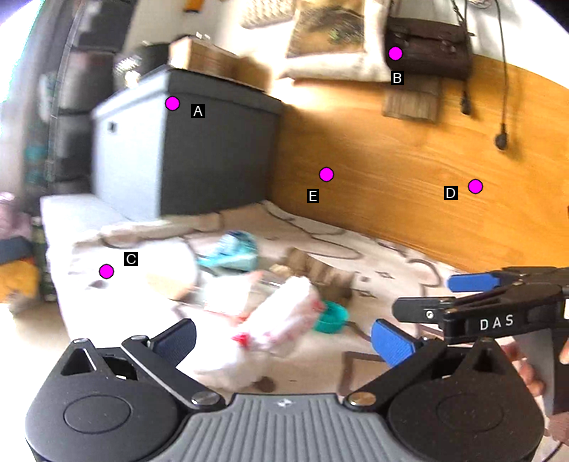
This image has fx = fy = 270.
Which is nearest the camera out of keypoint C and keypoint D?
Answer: keypoint C
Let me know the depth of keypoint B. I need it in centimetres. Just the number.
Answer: 39
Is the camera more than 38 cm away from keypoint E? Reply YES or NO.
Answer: YES
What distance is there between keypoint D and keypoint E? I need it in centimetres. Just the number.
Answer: 37
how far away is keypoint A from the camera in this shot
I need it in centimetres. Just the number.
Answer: 43
